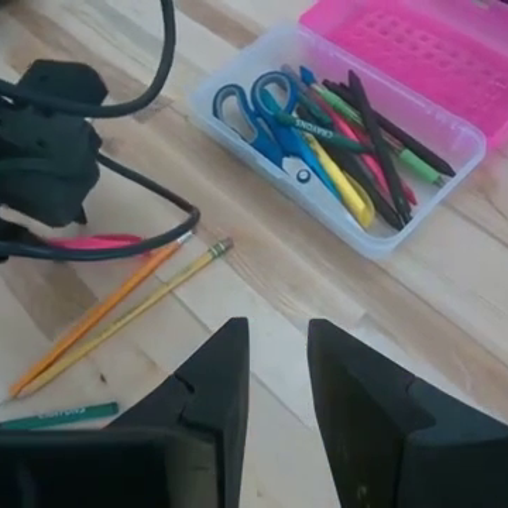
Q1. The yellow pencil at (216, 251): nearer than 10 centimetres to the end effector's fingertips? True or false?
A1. false

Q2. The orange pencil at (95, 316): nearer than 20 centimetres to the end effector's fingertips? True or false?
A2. false

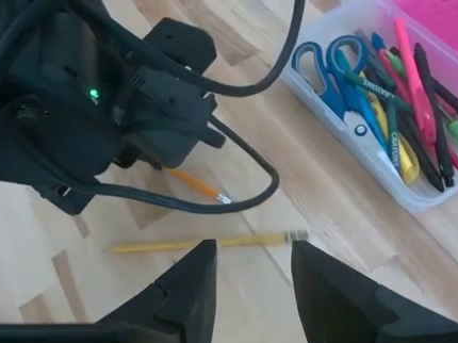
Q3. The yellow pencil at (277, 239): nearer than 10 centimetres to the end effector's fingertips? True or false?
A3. false

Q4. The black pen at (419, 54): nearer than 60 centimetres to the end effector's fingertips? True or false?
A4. true

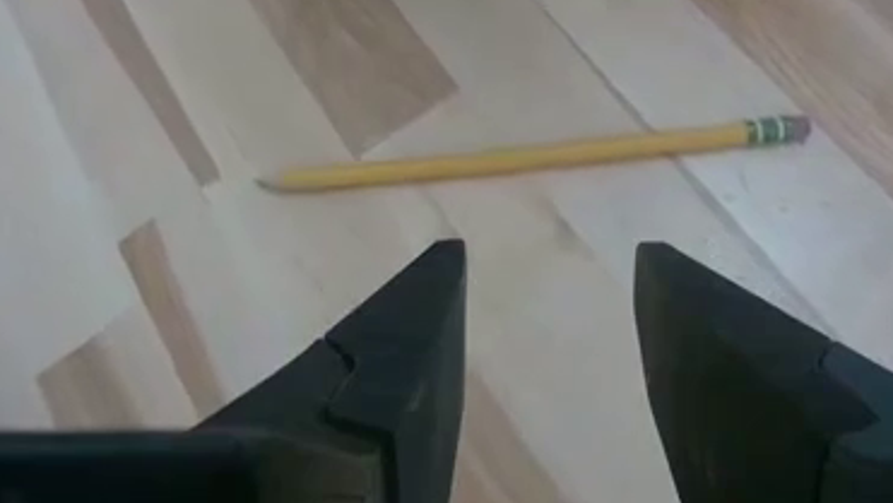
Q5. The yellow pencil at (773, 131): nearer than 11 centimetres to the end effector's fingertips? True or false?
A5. false

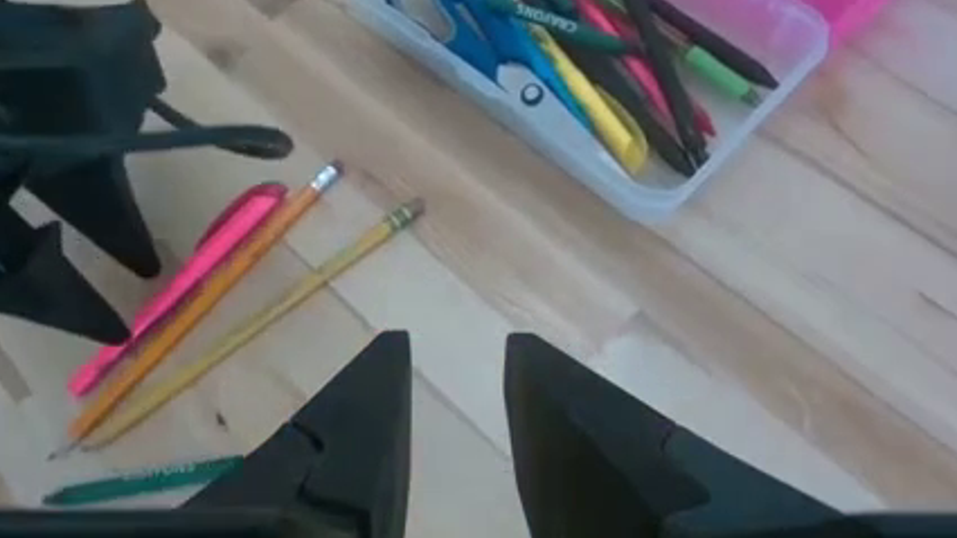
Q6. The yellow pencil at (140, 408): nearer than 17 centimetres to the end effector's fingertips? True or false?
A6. false

